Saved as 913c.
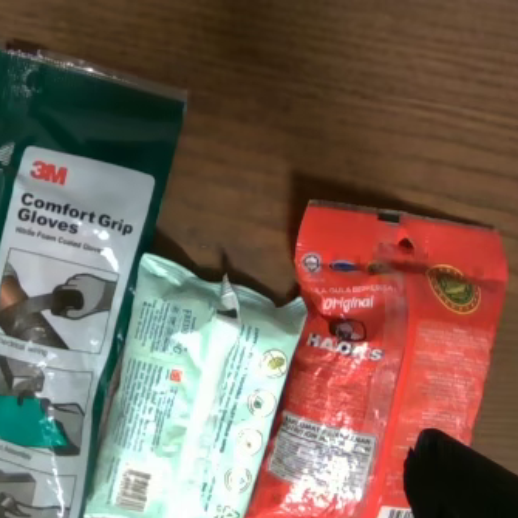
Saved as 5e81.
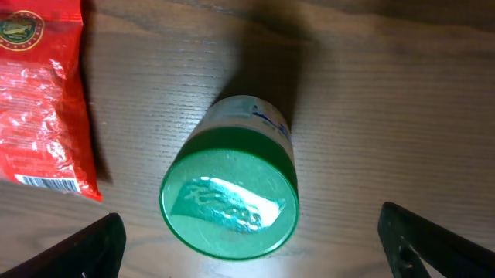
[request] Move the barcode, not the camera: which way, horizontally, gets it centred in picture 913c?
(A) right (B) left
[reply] A
